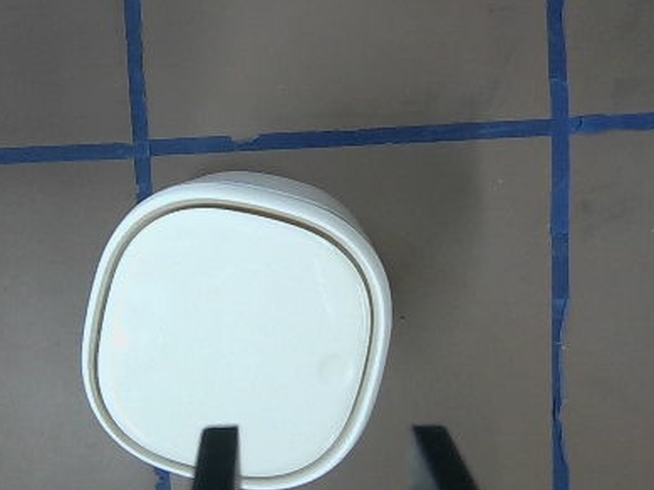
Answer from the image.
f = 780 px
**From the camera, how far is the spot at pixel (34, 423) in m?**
0.483 m

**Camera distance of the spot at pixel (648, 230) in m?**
0.457 m

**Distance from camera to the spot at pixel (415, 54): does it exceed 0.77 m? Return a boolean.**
false

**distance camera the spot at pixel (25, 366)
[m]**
0.477 m

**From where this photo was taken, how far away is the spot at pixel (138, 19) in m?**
0.435 m

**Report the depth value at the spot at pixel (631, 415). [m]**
0.478 m

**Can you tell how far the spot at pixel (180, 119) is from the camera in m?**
0.446 m

